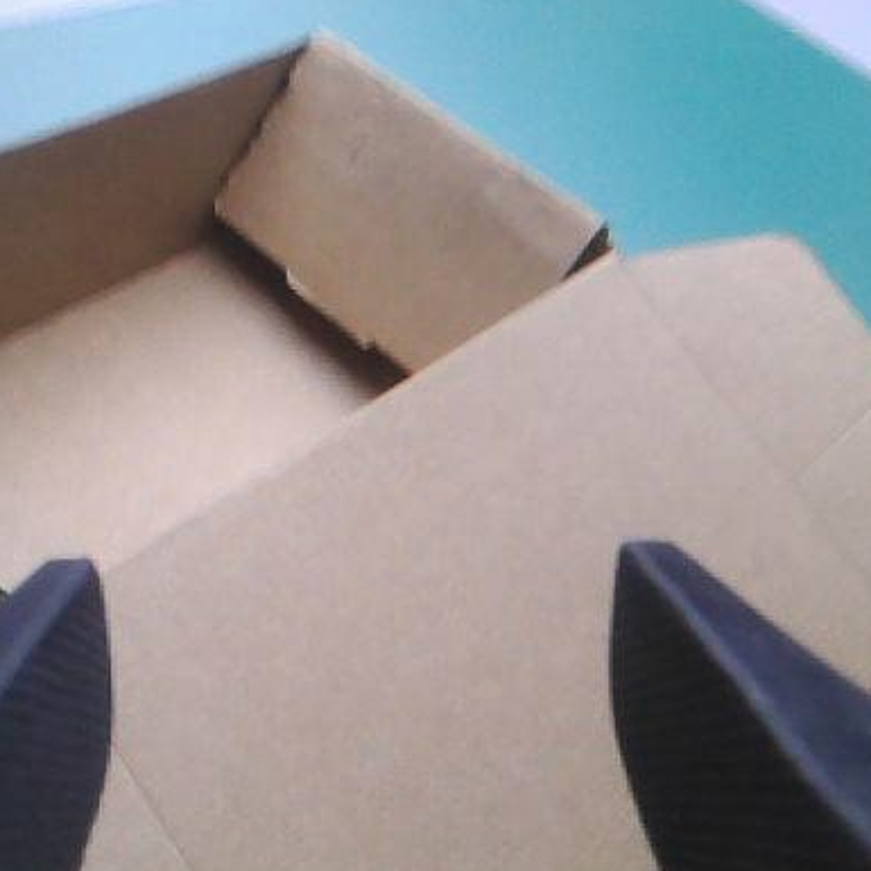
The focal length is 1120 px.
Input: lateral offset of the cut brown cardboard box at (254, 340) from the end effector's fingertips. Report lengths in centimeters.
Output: 4.3 centimeters to the left
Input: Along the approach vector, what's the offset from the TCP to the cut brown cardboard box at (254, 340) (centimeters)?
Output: 39.3 centimeters
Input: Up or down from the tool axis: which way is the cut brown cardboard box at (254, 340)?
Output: down
